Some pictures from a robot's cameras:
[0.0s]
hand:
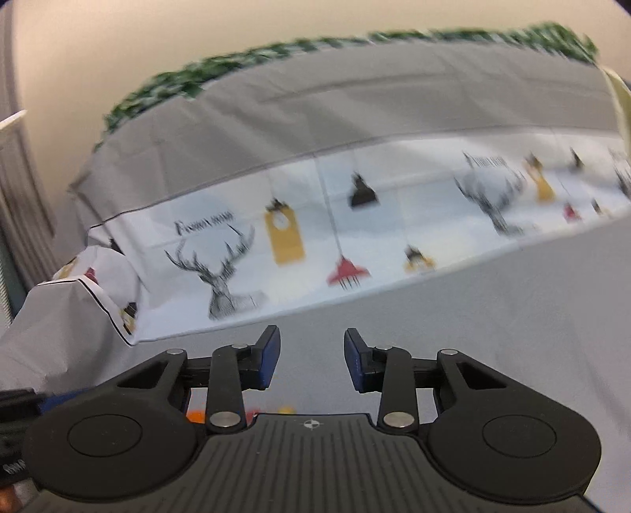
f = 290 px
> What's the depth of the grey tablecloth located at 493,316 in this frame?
372mm
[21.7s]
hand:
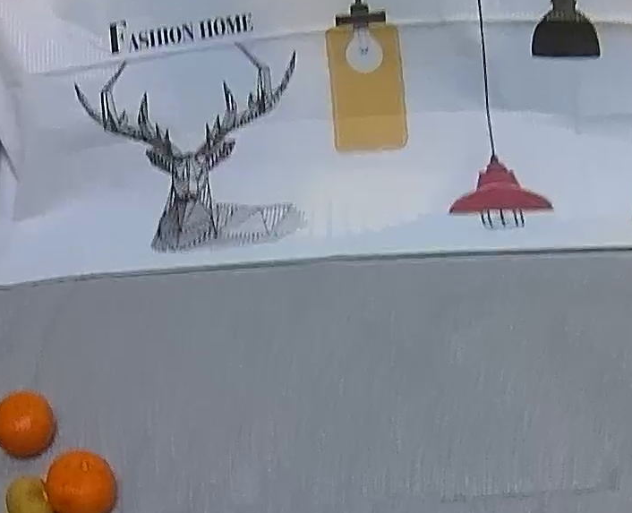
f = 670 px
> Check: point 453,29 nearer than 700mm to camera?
yes
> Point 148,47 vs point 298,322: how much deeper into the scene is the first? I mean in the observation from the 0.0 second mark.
112mm
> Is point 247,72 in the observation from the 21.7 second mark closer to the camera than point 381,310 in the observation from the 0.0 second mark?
no
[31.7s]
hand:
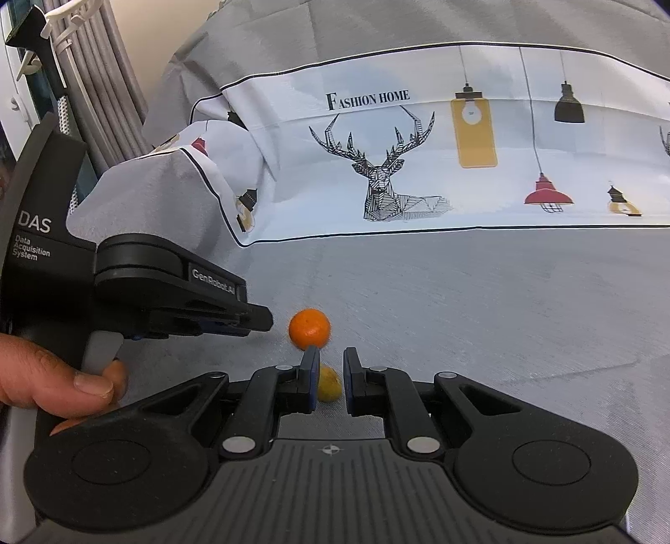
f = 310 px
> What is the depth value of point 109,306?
128mm
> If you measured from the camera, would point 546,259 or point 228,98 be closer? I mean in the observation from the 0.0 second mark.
point 546,259
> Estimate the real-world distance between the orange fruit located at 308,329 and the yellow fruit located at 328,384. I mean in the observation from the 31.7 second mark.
59mm
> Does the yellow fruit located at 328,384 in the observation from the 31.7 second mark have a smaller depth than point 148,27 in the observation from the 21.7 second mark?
yes
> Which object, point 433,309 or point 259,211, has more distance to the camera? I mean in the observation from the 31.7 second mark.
point 259,211
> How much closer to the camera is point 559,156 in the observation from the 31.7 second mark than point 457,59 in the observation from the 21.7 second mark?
174mm
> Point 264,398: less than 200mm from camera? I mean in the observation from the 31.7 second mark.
yes
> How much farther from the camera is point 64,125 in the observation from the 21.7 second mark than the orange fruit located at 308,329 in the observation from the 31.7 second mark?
298mm
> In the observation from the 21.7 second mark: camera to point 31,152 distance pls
585mm
